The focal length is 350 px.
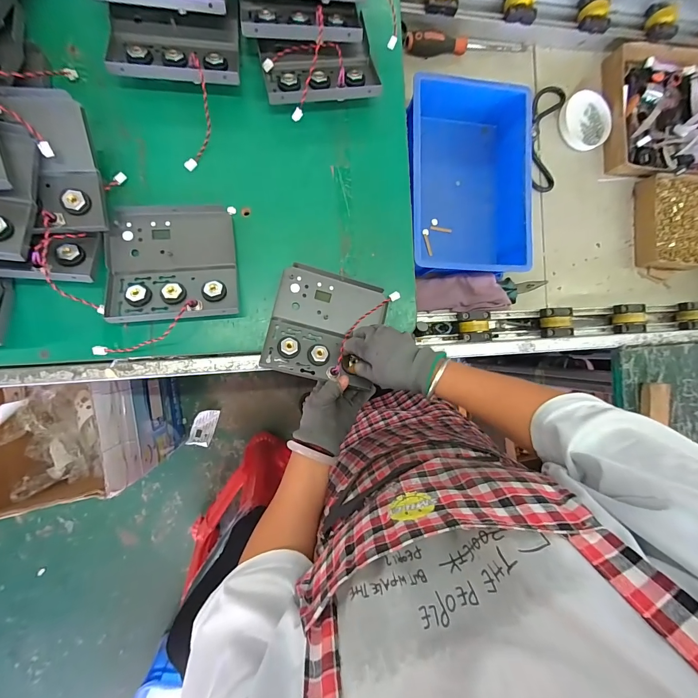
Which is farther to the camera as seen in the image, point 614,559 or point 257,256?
point 257,256

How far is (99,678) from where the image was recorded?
44.85 inches

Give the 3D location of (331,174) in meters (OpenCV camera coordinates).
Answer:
(-0.025, -0.254, 0.506)

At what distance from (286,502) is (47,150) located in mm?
486

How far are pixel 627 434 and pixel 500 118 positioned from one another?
56.6cm

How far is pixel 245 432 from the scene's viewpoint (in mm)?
1222

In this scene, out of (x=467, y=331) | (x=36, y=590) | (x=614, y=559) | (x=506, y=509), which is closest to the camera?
(x=614, y=559)

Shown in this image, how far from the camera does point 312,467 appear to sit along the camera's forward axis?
17.26 inches

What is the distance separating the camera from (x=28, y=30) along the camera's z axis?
0.436 m

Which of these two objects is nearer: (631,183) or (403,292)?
(403,292)

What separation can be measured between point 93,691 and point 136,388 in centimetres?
109.6

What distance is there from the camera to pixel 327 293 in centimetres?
50.0

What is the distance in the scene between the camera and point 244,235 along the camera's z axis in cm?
49.5

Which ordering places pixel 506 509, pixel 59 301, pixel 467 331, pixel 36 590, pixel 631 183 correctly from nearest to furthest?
pixel 506 509 → pixel 59 301 → pixel 467 331 → pixel 631 183 → pixel 36 590

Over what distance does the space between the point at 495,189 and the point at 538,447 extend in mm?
498

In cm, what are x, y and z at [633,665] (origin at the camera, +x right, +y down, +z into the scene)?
(13.3, 14.8, 16.3)

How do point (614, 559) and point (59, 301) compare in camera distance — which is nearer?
point (614, 559)

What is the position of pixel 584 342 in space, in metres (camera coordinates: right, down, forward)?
(0.393, -0.011, 0.579)

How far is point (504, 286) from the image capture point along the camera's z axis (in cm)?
63.0

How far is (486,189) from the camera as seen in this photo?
64.0cm

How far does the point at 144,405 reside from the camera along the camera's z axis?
0.913 metres

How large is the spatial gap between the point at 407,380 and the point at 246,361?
22.8 cm

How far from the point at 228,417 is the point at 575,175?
1158mm
